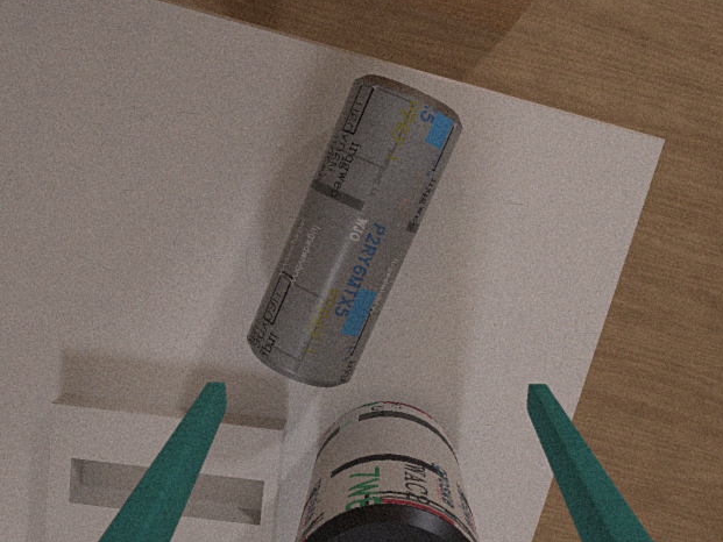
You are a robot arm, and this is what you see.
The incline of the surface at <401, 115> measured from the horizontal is 2°.
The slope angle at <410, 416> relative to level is 90°.
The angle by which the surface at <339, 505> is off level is 90°.
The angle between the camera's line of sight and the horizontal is 82°.
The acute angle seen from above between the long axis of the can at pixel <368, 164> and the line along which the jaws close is 67°.
